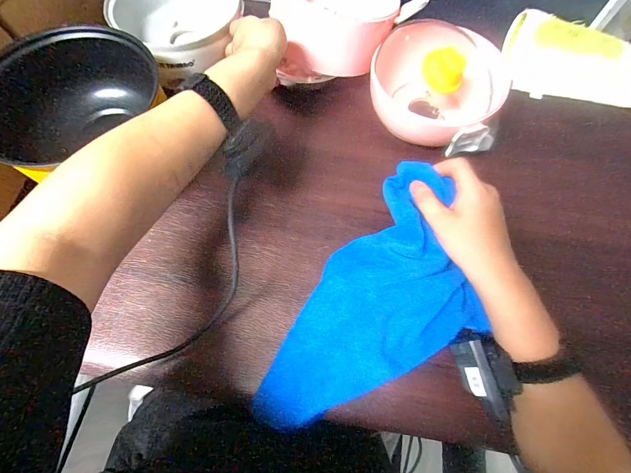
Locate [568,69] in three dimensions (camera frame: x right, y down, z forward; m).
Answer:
(0.378, -0.251, 0.486)

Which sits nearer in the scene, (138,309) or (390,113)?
(138,309)

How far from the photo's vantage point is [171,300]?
0.36 metres

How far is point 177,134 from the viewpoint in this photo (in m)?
0.26

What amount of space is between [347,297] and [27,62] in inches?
16.29

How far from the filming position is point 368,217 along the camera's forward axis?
1.293 ft

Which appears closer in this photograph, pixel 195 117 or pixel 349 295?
pixel 195 117

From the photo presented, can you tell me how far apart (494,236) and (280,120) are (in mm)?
308

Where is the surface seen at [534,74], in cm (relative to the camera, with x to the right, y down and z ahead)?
(33.0, -24.5, 49.0)

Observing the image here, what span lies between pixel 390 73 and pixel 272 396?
441mm

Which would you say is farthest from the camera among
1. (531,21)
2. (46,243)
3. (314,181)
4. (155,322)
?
(531,21)

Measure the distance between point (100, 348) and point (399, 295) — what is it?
0.32 metres

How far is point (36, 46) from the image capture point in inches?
13.52

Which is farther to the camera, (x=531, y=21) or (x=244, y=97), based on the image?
(x=531, y=21)

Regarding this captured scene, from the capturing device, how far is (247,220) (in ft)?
1.30

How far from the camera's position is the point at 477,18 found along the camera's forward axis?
2.042 ft

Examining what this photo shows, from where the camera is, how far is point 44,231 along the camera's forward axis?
21.2cm

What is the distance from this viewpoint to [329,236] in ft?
1.29

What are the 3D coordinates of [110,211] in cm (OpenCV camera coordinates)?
(-14.8, -1.8, 23.5)

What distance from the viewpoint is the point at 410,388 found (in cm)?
32.5

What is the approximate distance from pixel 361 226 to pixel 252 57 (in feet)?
0.70

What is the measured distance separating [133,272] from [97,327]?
2.66 inches

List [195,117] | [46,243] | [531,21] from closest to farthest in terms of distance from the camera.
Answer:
[46,243] < [195,117] < [531,21]
